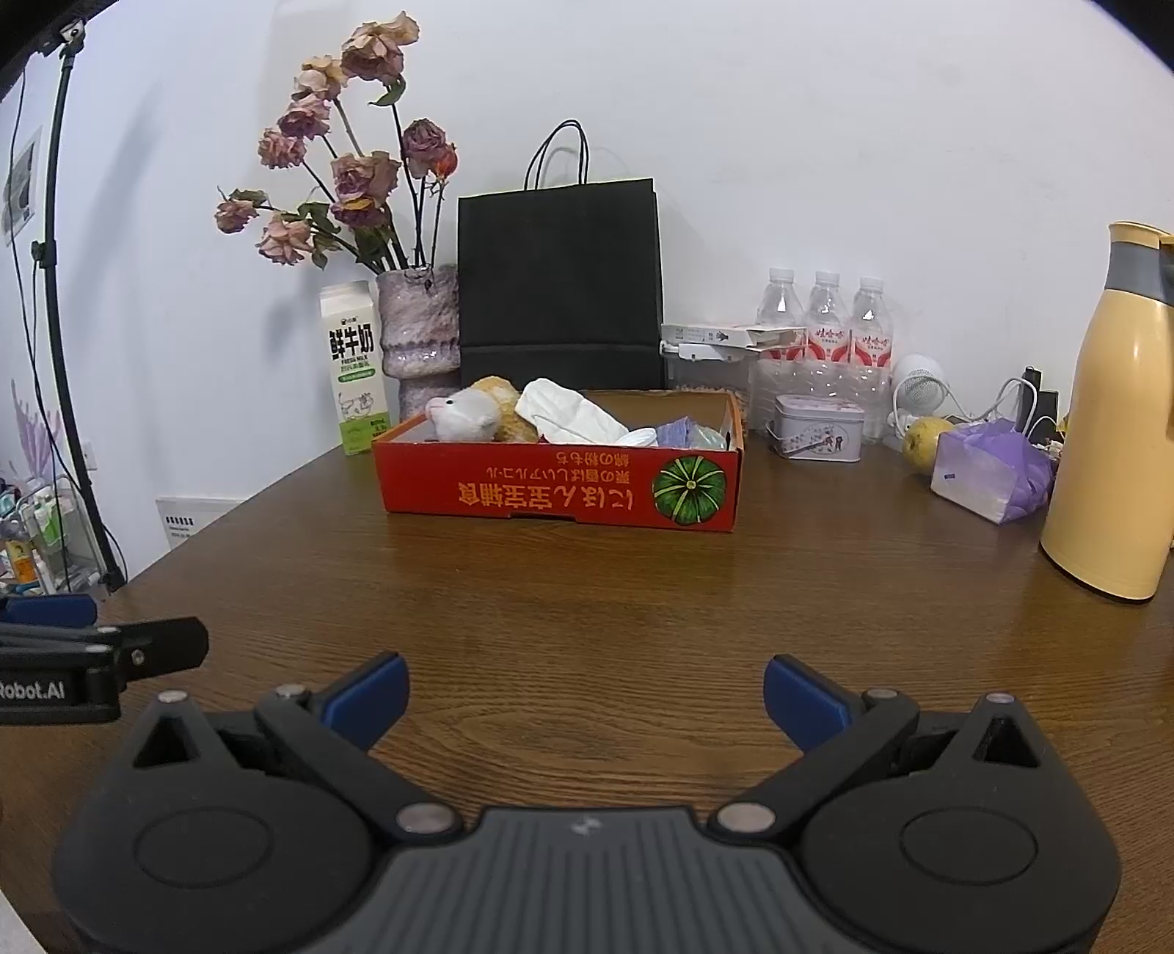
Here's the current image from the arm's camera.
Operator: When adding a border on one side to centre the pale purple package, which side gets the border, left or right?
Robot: right
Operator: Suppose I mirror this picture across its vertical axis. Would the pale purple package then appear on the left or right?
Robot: left
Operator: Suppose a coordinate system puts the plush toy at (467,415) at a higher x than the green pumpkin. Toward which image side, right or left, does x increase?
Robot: left
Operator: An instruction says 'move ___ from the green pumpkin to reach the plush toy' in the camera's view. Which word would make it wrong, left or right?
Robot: right
